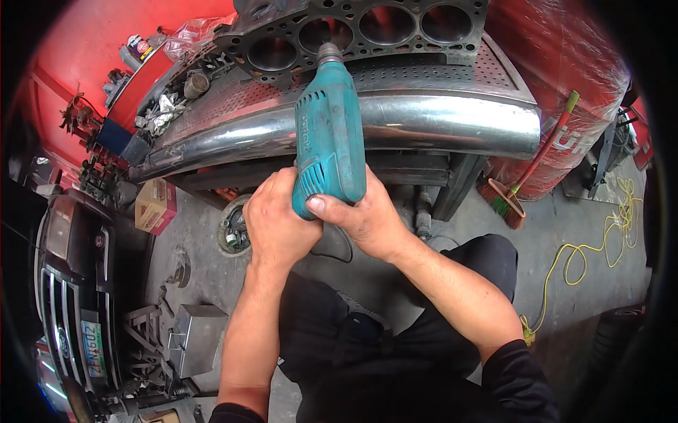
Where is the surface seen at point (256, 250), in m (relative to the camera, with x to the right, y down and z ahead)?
(-0.089, 0.038, 0.245)

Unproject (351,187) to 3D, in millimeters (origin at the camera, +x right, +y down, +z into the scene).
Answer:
(17, -27, 187)

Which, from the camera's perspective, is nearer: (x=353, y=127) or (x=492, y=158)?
(x=353, y=127)

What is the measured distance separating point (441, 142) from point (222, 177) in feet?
2.711

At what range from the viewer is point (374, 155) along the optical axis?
49.0 centimetres

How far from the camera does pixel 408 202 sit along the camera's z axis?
84.7 cm

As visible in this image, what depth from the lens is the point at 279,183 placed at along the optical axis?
0.737ft

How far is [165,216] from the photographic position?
126.3 centimetres

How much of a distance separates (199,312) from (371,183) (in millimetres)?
978

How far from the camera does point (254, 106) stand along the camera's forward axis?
1.050 ft

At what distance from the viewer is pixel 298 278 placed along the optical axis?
600mm

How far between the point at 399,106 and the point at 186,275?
4.460ft

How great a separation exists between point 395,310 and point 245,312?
0.634m

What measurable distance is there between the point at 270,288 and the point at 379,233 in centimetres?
14.2

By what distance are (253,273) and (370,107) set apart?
0.261 metres

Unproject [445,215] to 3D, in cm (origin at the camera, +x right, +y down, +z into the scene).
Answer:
(41.5, -1.2, 71.6)

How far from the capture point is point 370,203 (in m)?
0.222

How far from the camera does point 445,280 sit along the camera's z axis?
0.732ft

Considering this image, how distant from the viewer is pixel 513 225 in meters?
0.636
